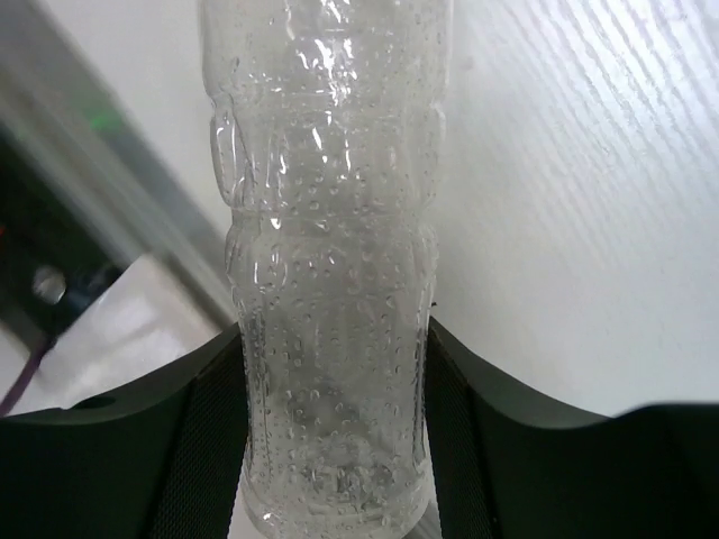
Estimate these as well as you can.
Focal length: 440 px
Q1. How far into the scene is the spot at pixel (x=303, y=186), counting from the camera? In millimetres, please. A rough figure will do.
A1. 107 mm

Q2. Do you think the spot at pixel (x=515, y=93) or the spot at pixel (x=356, y=414) is closer to the camera?
A2. the spot at pixel (x=356, y=414)

Q3. How far is the spot at pixel (x=240, y=121) from me, looking through this camera? In millimetres, please. A rough figure will do.
A3. 107 mm

Q4. what depth is the spot at pixel (x=136, y=125) at
In millimetres, please. A rough figure will do.
A4. 207 mm

Q5. Measure the spot at pixel (x=356, y=414) to the spot at pixel (x=515, y=93), straight line. In millimetres, please. A rough figure will do.
A5. 128 mm

